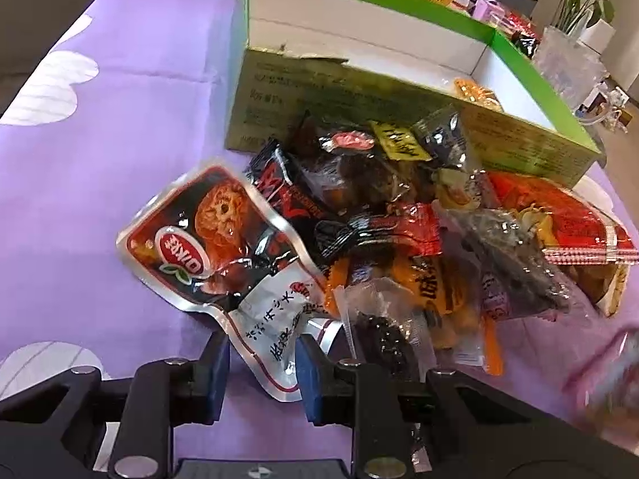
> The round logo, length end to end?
27 mm
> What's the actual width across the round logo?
15 mm
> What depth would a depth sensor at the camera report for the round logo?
185 mm
